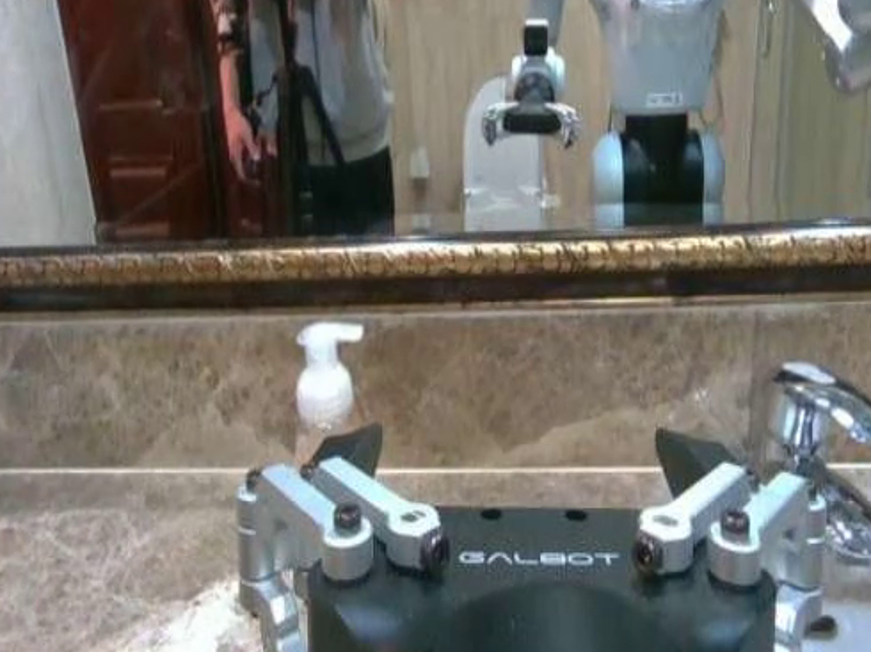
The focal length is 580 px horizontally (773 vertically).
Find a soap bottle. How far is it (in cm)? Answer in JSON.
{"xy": [324, 382], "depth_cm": 43.1}
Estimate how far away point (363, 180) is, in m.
1.583
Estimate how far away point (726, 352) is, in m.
0.511
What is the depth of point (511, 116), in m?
0.851
